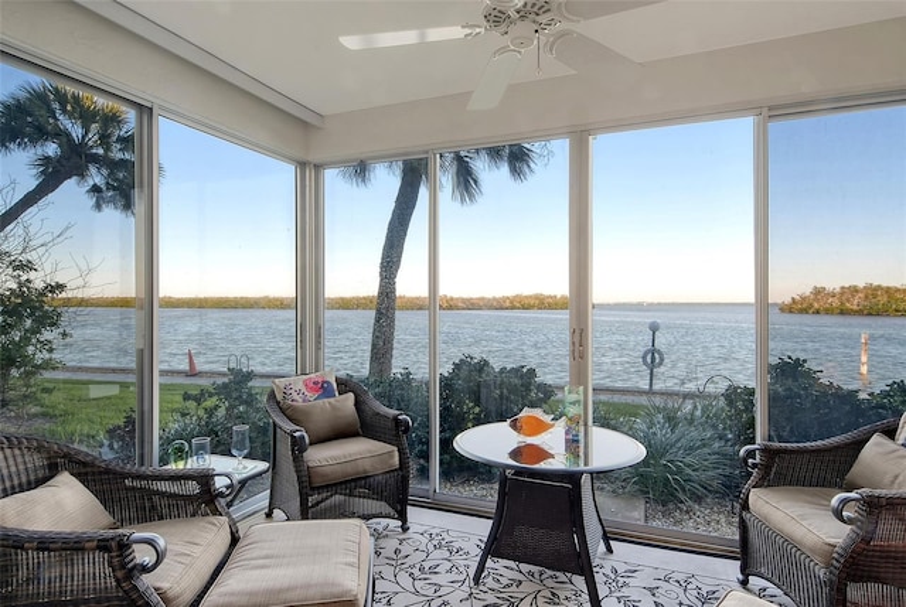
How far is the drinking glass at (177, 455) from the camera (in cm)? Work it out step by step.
Opposite edges: (178, 439), (178, 468)
Actual size ≈ 15.4 cm
Size in the image = 468 − 439 = 29 px
Focal length ≈ 510 px
Distance from the camera = focal length × actual size ÷ size in the image = 510 × 15.4 ÷ 29 = 270.8 cm
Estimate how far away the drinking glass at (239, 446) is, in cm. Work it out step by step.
Opposite edges: (240, 424), (240, 468)
Actual size ≈ 25.7 cm
Size in the image = 468 − 424 = 44 px
Distance from the camera = focal length × actual size ÷ size in the image = 510 × 25.7 ÷ 44 = 297.9 cm
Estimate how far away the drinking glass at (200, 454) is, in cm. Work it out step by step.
Opposite edges: (200, 436), (200, 468)
Actual size ≈ 17.0 cm
Size in the image = 468 − 436 = 32 px
Distance from the camera = focal length × actual size ÷ size in the image = 510 × 17.0 ÷ 32 = 270.9 cm
